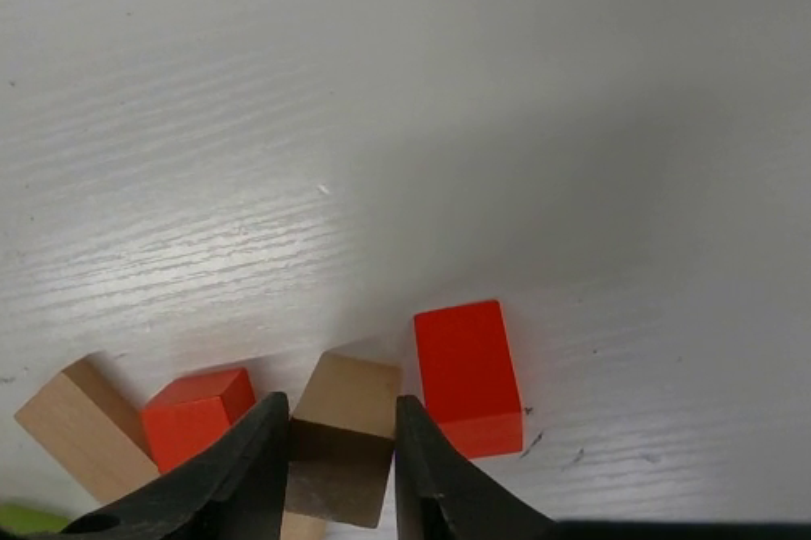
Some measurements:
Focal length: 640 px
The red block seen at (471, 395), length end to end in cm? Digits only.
4.5
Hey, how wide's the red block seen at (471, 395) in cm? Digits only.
2.5
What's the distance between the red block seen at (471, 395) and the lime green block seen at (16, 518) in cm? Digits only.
15.7
